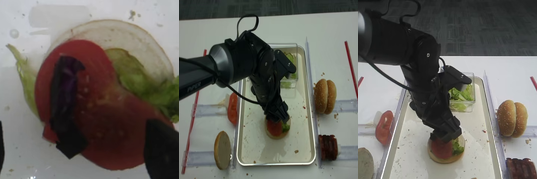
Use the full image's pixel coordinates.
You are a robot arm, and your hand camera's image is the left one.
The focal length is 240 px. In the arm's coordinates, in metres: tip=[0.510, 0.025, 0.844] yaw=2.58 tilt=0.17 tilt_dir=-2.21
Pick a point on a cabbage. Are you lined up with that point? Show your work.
Cabbage: pixel (66, 104)
Going straight down, the gripper lands at: (73, 122)
Error right in the image ≈ -0.004 m
Error up in the image ≈ 0.013 m
Image right, in the arm's axes = (cos(yaw), sin(yaw)) = (cos(2.58), sin(2.58)) = (-0.846, 0.533)
Image up, in the arm's axes = (-sin(yaw), cos(yaw)) = (-0.533, -0.846)
Move = error right * image right + error up * image up = -0.004 * (-0.846, 0.533) + 0.013 * (-0.533, -0.846) = (-0.004, -0.013) m
Goal = tip + move = (0.510, 0.025) + (-0.004, -0.013) = (0.506, 0.012) m
Distance to move = sqrt((-0.004)^2 + (-0.013)^2) = 0.014 m
Lined up (within 0.02 m)? 0.014 < 0.02, so yes
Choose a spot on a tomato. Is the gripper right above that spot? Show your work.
Tomato: pixel (99, 117)
Going straight down, the gripper lands at: (73, 122)
Error right in the image ≈ 0.016 m
Error up in the image ≈ 0.002 m
Image right, in the arm's axes = (cos(yaw), sin(yaw)) = (cos(2.58), sin(2.58)) = (-0.846, 0.533)
Image up, in the arm's axes = (-sin(yaw), cos(yaw)) = (-0.533, -0.846)
Move = error right * image right + error up * image up = 0.016 * (-0.846, 0.533) + 0.002 * (-0.533, -0.846) = (-0.015, 0.007) m
Goal = tip + move = (0.510, 0.025) + (-0.015, 0.007) = (0.495, 0.032) m
Distance to move = sqrt((-0.015)^2 + 0.007^2) = 0.017 m
Lined up (within 0.02 m)? 0.017 < 0.02, so yes
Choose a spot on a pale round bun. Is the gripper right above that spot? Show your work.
Pale round bun: pixel (139, 47)
Going straight down, the gripper lands at: (73, 122)
Error right in the image ≈ 0.040 m
Error up in the image ≈ 0.041 m
Image right, in the arm's axes = (cos(yaw), sin(yaw)) = (cos(2.58), sin(2.58)) = (-0.846, 0.533)
Image up, in the arm's axes = (-sin(yaw), cos(yaw)) = (-0.533, -0.846)
Move = error right * image right + error up * image up = 0.040 * (-0.846, 0.533) + 0.041 * (-0.533, -0.846) = (-0.056, -0.013) m
Goal = tip + move = (0.510, 0.025) + (-0.056, -0.013) = (0.454, 0.012) m
Distance to move = sqrt((-0.056)^2 + (-0.013)^2) = 0.057 m
Lined up (within 0.02 m)? 0.057 >= 0.02, so no
